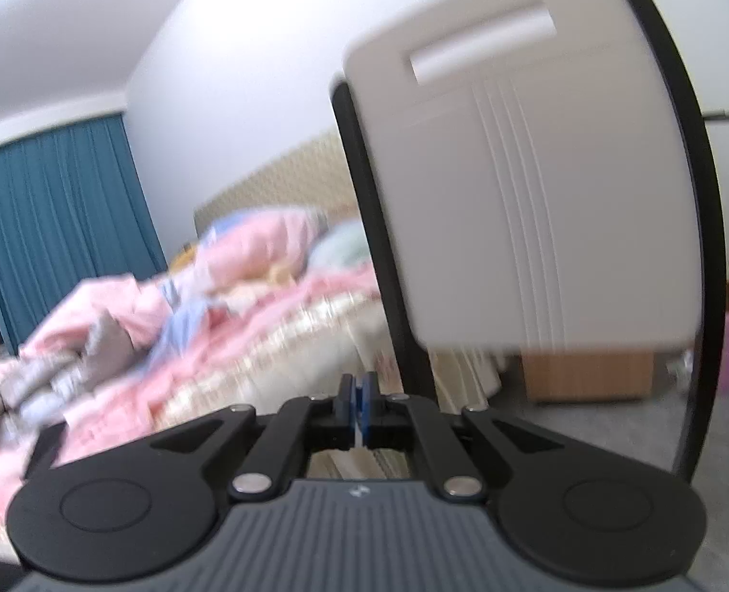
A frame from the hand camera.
**Can you measure the spot at pixel (x=403, y=79) to the teal curtain at (x=63, y=217)? Measure in cm. A rough figure will do. Don't use digits.**
three hundred nine centimetres

**Range to the spot at pixel (x=308, y=179)? Measure in cm. A rough figure will do. Don't use digits.**
one hundred forty-eight centimetres

**So how far is the spot at pixel (x=308, y=179) from the spot at pixel (x=454, y=49)? Measure in cm. A rough figure will do. Don't use digits.**
one hundred thirty centimetres

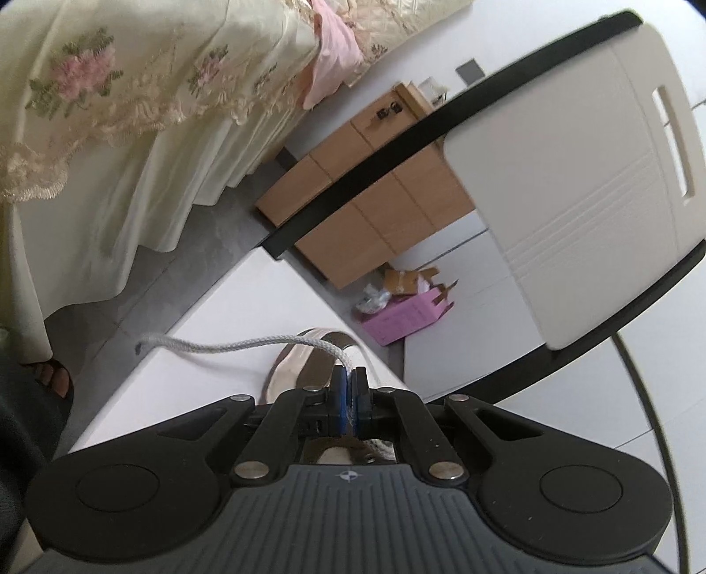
**Can you measure the white table at (x=212, y=309) to the spot at pixel (x=309, y=480)? Measure in cm. A rough figure will do. Don't use digits.**
twenty centimetres

**Range to the white table at (x=212, y=309)? Measure in cm. A rough figure will do. Don't use digits.**
twenty-three centimetres

**So how far is the spot at pixel (x=200, y=202) from the spot at pixel (x=242, y=102)? Measure in cm. A rough figure will do. Don't use digits.**
thirty-one centimetres

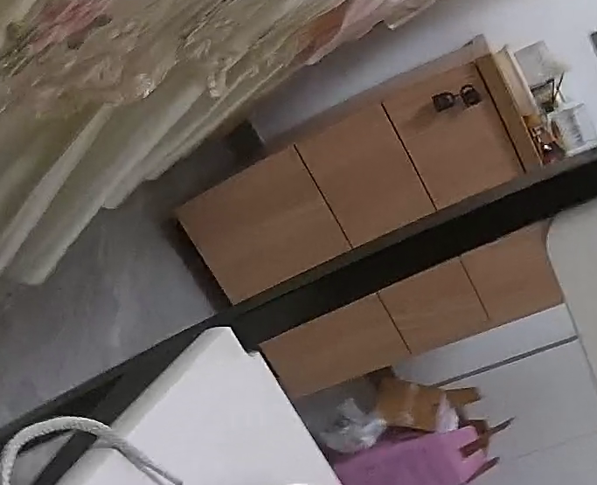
**Can you measure the spot at pixel (x=382, y=470) to the spot at pixel (x=385, y=298)? Measure in cm. A rough figure will do. Don't use digits.**
thirty-eight centimetres

**Range to the spot at pixel (x=382, y=470)? Measure in cm. A rough figure will do. Don't use digits.**
one hundred nineteen centimetres

**So how far is the spot at pixel (x=421, y=246) from the spot at pixel (x=196, y=52)? Measure in cm. A rough figure will do. Don't use digits.**
twenty centimetres

